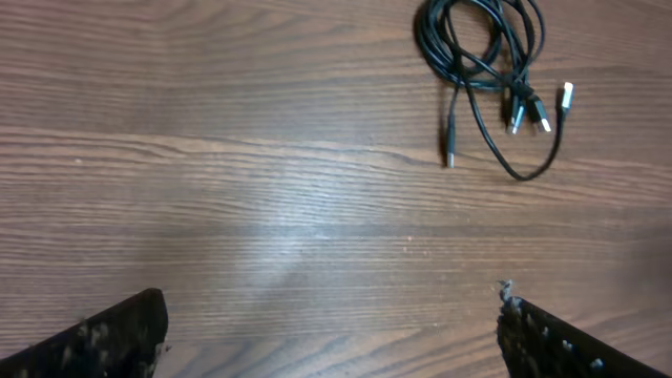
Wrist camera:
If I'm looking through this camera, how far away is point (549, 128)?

In this image, the depth of point (549, 128) is roughly 35 centimeters.

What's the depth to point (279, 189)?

Relative to the camera, point (279, 189) sits at a depth of 29 centimeters.

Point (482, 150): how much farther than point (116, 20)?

Subtracting the depth of point (116, 20) from that of point (482, 150) gives 7 centimeters.

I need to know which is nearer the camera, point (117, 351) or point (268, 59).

Between point (117, 351) and point (268, 59), the one closer to the camera is point (117, 351).

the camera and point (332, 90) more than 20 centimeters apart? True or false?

True.

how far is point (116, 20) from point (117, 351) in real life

A straight line from point (117, 351) to point (116, 20) would be 29 centimeters long.

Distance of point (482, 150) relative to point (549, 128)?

The estimated distance from point (482, 150) to point (549, 128) is 8 centimeters.

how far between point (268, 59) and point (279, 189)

The estimated distance from point (279, 189) to point (268, 59) is 12 centimeters.

